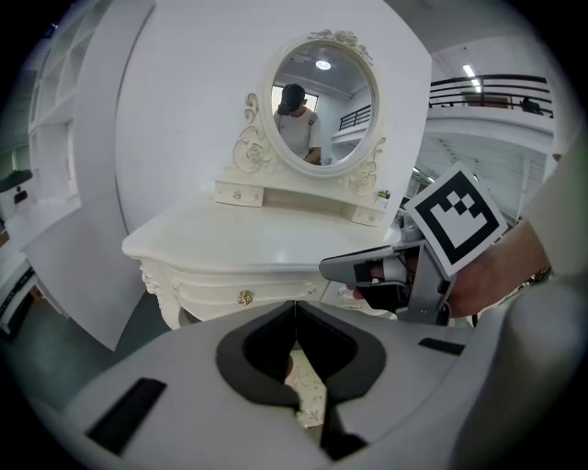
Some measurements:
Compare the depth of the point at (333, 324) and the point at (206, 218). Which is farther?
The point at (206, 218) is the farther one.

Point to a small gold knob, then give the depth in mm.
(245, 298), 277 millimeters

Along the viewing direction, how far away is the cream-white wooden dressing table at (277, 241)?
It's about 320 millimeters away.

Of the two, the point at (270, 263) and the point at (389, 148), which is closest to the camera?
That would be the point at (270, 263).

